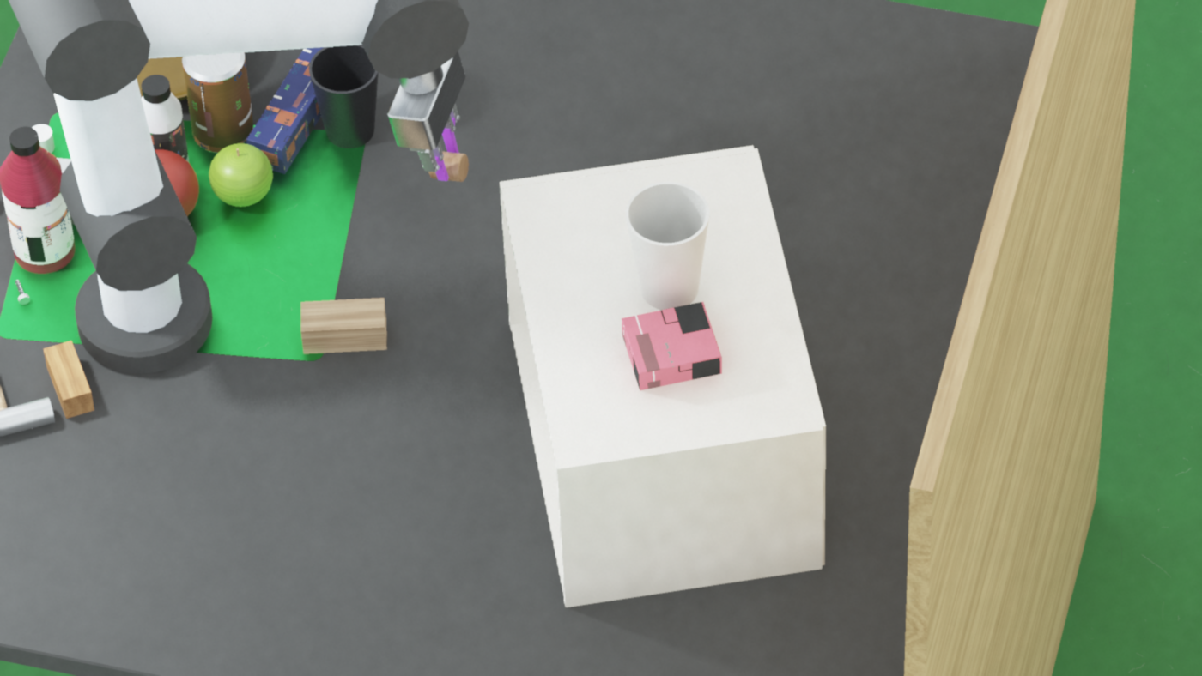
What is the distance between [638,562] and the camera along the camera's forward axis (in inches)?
190.47

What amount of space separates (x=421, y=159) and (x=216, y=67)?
0.885 feet

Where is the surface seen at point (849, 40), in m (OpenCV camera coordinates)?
(0.271, -0.324, 5.346)

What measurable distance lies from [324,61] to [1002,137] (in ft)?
2.39

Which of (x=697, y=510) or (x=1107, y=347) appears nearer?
(x=697, y=510)

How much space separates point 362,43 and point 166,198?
256mm

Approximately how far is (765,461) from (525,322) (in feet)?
1.46

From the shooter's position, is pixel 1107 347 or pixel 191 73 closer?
pixel 191 73

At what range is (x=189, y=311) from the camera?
5.09 metres

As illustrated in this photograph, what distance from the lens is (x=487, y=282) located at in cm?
514.5

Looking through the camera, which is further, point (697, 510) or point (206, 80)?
point (206, 80)

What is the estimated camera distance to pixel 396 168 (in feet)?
17.22

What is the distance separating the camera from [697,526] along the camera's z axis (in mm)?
4808

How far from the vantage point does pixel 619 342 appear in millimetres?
4798

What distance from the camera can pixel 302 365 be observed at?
5082 millimetres

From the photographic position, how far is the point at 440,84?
501.7cm

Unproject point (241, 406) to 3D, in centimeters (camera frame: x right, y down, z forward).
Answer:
(-36.9, 7.0, 505.0)

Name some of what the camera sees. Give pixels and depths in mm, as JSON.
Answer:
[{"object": "box", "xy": [671, 346], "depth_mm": 4758}, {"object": "block", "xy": [343, 325], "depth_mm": 5065}]
